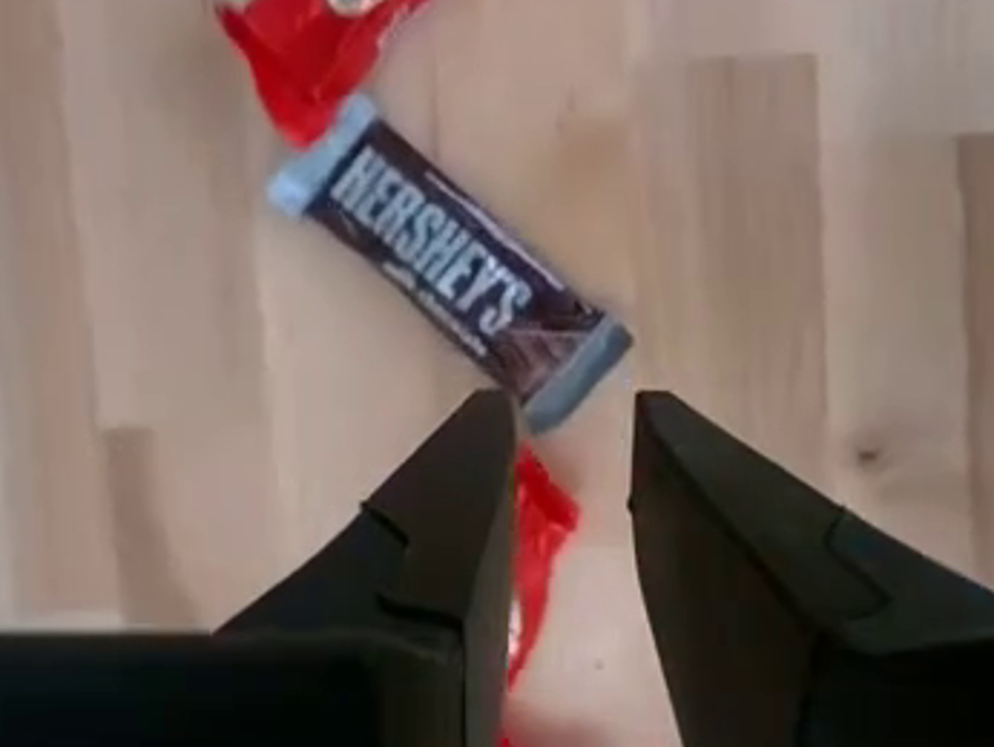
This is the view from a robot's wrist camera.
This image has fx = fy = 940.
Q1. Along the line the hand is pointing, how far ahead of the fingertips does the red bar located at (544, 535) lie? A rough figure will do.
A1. 0.08 m

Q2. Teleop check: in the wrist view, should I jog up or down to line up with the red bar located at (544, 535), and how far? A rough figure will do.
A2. down 0.07 m

